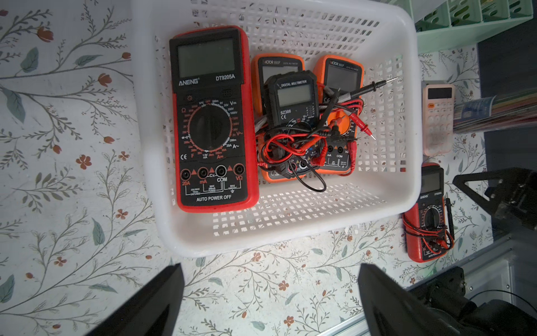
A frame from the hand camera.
Operator: If the red-cased multimeter at (213, 112) were pulled directly toward the orange multimeter at (338, 71), would it move to the left or right in the image?
Robot: right
Operator: Hooking the white basket at (366, 32) and towing it rightward across the picture would take it which way, away from the centre or toward the centre?
Robot: away from the centre
Operator: Someone sees this photo directly on a screen. Which half, left or right, should they look at to find the part of the white basket at (366, 32)?
Robot: right
